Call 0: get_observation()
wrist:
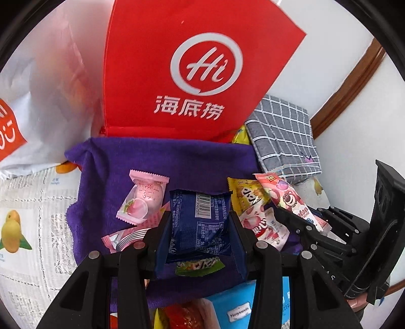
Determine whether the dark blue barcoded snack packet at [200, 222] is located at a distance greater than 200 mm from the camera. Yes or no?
no
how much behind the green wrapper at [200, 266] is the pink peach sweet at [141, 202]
32 mm
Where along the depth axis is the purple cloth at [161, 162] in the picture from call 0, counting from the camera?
225 mm
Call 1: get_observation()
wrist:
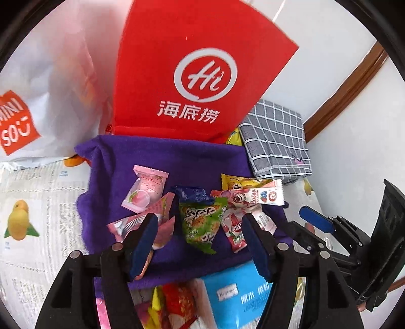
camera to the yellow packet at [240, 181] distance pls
270 mm
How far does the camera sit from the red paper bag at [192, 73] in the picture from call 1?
161 mm
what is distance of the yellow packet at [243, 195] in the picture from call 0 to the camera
232 mm
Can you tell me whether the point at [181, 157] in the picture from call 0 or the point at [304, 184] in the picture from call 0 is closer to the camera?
the point at [181, 157] in the picture from call 0
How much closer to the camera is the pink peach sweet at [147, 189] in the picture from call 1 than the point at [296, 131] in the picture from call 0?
182 mm
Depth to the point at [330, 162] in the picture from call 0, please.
476 mm
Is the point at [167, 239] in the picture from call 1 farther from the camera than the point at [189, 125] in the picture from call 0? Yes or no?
no
